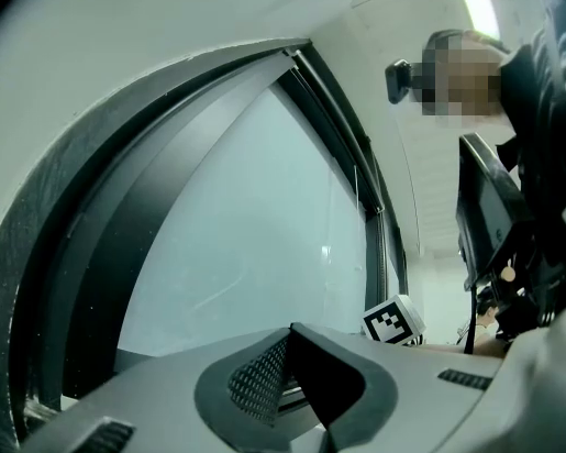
The camera sees the spot at (x=240, y=129) at a depth of 12.3 in.
The z-distance from the camera to the spot at (x=437, y=252) is 80.7 in.
Between the spot at (x=343, y=279) and the spot at (x=179, y=124), the nearer to the camera turns out to be the spot at (x=179, y=124).
From the lens, the spot at (x=381, y=258) is about 27.5 in away.
The spot at (x=369, y=147) lies at roughly 50.4 in from the camera.
The spot at (x=232, y=331) lies at roughly 8.1 in from the camera.
In the real scene, the spot at (x=179, y=124) and the spot at (x=232, y=331) are separated by 10.4 in, point to point.
